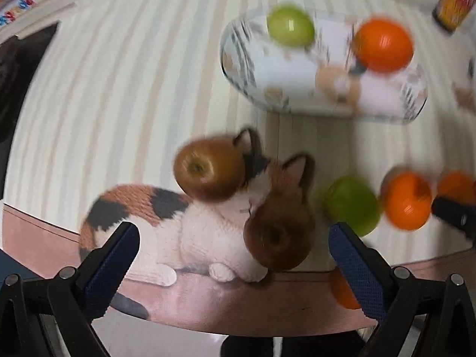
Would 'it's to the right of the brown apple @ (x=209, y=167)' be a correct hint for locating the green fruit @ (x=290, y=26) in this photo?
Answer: yes
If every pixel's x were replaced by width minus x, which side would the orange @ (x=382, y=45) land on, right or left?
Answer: left
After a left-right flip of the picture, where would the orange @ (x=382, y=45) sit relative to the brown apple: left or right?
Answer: left
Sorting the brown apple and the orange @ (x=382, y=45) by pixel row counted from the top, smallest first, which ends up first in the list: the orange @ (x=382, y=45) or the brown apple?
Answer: the orange
